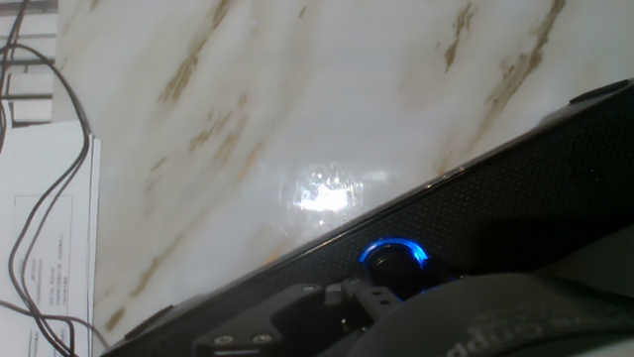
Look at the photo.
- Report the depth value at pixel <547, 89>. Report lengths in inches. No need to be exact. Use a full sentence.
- From the viewpoint of this photo, pixel <547, 89> is 11 inches away.
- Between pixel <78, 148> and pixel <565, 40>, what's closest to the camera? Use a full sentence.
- Checking pixel <78, 148> against pixel <565, 40>, the one with less depth is pixel <565, 40>.
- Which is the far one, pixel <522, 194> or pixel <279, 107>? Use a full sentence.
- In this photo, of pixel <522, 194> and pixel <279, 107>, the more distant one is pixel <279, 107>.
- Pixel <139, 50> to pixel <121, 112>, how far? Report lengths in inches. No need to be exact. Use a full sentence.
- distance from pixel <139, 50> to pixel <121, 112> is roughly 2 inches
